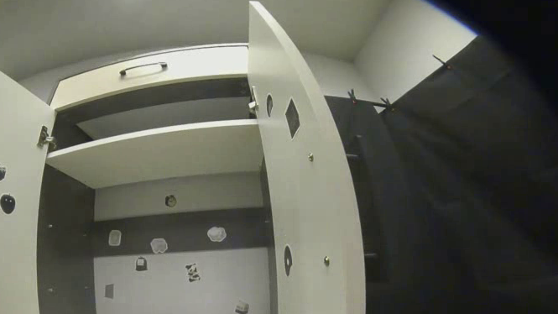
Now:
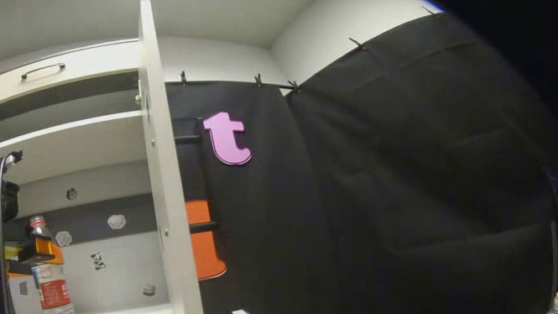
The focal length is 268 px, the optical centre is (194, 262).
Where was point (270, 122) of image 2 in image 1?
[369, 141]
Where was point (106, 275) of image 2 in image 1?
[199, 288]
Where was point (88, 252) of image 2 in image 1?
[183, 262]
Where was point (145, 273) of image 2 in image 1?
[240, 290]
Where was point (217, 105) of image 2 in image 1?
hidden
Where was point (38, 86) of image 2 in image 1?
[139, 83]
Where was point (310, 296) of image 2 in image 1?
out of view
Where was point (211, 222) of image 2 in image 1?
hidden
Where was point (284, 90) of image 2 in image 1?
[378, 107]
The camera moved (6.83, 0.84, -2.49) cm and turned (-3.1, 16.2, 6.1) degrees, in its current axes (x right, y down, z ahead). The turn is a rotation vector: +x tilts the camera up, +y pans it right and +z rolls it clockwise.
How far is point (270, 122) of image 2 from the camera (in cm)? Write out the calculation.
In image 1: (369, 141)
Lens distortion: too large to triangulate
Depth by eye ≈ 95.5 cm
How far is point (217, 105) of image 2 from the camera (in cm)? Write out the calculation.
In image 1: hidden, so can't triangulate
Depth by eye ≈ 92.7 cm
